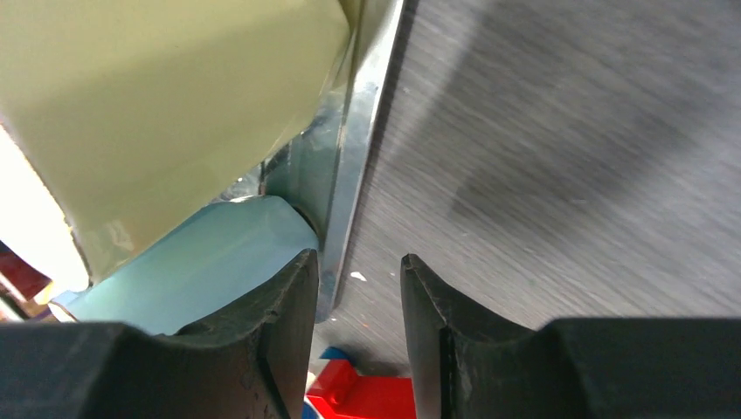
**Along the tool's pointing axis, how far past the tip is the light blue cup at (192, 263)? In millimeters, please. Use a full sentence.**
Along the gripper's pointing direction, the light blue cup at (192, 263) lies ahead of the fingertips by 14mm.

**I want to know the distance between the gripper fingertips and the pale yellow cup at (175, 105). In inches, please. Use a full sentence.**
Right now, the pale yellow cup at (175, 105) is 3.5in from the gripper tips.

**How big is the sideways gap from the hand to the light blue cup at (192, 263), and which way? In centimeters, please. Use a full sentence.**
With respect to the gripper tips, the lateral displacement of the light blue cup at (192, 263) is 7.9cm to the left.

